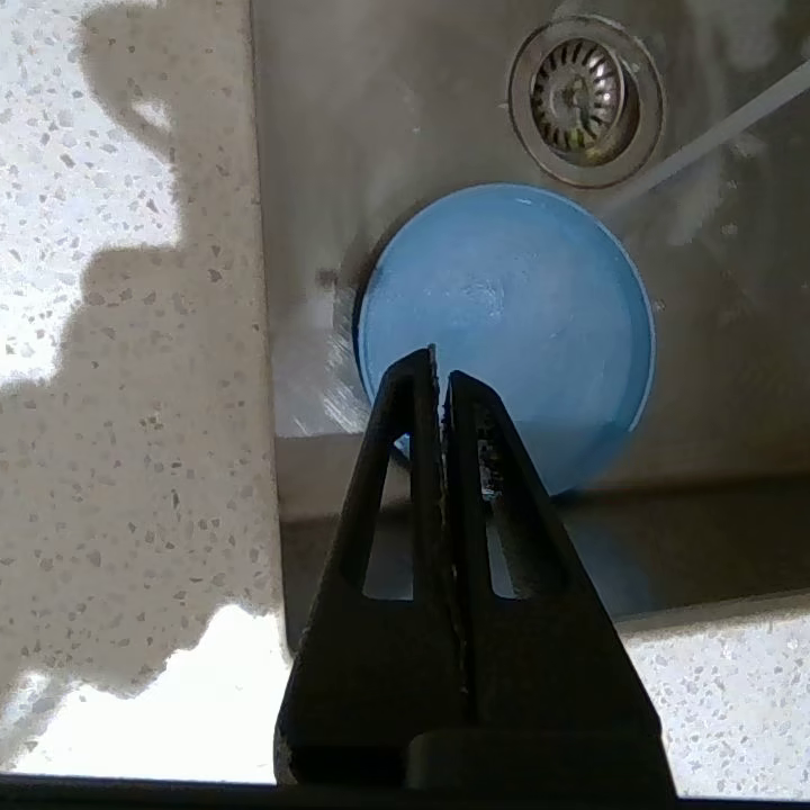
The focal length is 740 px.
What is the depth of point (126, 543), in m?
0.224
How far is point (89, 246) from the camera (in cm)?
22.2
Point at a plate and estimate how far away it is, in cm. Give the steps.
Location: (505, 326)
Opposite edges: (380, 254), (649, 392)
Span in pixels = √((649 - 380)² + (392 - 254)²) = 302 px
Physical span ≈ 19.9 cm
Distance from the camera = focal length × physical span / span in pixels = 740 × 19.9 / 302 = 48.8 cm
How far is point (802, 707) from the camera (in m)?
0.282
